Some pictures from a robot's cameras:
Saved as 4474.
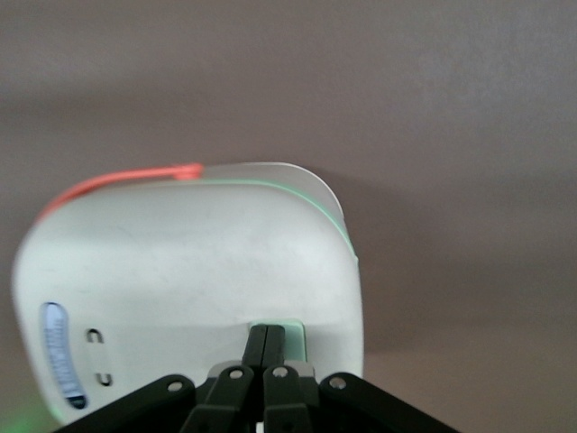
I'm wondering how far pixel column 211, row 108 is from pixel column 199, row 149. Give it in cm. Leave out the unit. 3.9
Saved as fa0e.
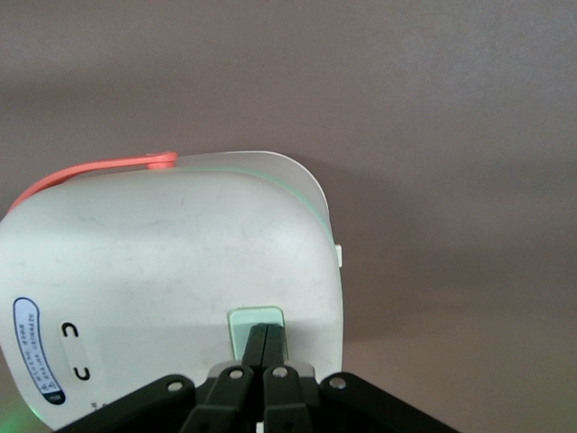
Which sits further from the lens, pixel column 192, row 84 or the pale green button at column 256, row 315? pixel column 192, row 84
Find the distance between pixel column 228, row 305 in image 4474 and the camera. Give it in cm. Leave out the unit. 16.3
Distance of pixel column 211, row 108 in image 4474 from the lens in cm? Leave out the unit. 31.6
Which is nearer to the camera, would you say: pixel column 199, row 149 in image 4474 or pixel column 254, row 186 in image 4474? pixel column 254, row 186 in image 4474
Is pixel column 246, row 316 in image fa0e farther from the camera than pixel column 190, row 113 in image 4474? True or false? False.
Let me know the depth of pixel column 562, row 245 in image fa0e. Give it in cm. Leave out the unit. 31.8
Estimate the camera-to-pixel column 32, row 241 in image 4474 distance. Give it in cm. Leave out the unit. 16.9
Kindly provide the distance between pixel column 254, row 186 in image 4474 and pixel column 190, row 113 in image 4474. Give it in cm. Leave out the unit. 18.7
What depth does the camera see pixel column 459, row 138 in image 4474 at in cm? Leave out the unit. 30.1
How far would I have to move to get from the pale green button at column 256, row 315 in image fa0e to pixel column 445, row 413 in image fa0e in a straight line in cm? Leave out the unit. 33.3
